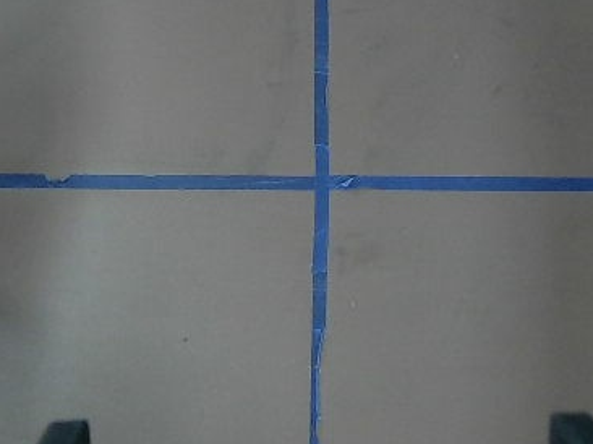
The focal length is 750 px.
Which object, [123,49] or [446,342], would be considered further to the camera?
[446,342]

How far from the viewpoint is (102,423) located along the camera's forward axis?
1.712ft

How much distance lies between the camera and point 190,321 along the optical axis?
0.522 meters

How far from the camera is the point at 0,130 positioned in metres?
0.500

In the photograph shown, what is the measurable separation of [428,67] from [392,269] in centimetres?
14.3

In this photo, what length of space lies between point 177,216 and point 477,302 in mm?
218

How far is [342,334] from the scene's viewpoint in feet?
1.746

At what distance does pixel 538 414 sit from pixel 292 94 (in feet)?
0.929

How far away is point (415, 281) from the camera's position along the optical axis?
0.534m

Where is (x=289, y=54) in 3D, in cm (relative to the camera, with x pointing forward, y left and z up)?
(51.4, 0.5, 11.6)

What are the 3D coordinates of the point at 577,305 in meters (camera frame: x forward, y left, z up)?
(0.546, -0.197, -0.058)

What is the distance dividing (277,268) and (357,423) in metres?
0.122

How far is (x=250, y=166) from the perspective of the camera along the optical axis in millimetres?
517

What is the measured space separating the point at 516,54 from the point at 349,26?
0.119 meters

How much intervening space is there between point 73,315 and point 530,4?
1.259 feet

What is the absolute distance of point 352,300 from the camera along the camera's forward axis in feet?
1.742

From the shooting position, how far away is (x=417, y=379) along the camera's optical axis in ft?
1.770

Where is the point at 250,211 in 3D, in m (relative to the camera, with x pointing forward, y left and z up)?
(0.520, 0.032, 0.007)

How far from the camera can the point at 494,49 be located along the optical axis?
526mm

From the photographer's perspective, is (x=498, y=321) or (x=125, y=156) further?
(x=498, y=321)
